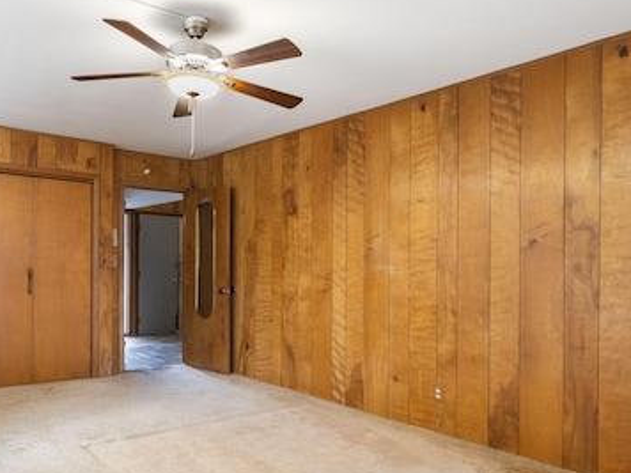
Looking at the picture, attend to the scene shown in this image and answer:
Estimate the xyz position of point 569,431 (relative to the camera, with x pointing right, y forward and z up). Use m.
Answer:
(1.42, 3.12, -1.12)

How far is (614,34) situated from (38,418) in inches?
170

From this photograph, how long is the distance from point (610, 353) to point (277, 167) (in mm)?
3043

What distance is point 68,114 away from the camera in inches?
159

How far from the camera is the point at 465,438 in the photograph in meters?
3.54

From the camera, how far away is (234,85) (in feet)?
9.03

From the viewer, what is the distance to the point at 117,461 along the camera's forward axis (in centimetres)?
276

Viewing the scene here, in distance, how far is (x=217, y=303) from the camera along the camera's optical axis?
540 centimetres

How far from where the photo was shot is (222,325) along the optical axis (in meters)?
5.32

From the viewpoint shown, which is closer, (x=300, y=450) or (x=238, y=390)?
(x=300, y=450)

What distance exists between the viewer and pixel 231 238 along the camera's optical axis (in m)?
5.32

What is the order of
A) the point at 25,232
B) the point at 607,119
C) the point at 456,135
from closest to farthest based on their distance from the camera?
the point at 607,119 → the point at 456,135 → the point at 25,232

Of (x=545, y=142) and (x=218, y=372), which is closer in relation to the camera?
(x=545, y=142)

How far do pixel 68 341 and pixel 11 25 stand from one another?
126 inches

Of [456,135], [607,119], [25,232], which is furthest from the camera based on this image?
[25,232]

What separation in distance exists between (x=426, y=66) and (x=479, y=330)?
172 cm

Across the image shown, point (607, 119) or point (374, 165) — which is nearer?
point (607, 119)

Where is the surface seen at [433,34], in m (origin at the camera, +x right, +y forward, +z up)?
(0.60, 2.95, 1.07)

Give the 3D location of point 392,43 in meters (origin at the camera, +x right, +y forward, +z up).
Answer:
(0.40, 3.03, 1.07)

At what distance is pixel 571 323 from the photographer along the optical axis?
3.17 metres

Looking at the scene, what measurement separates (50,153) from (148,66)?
2.13 metres

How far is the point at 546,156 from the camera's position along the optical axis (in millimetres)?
3316

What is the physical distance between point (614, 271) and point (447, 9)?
5.43 ft
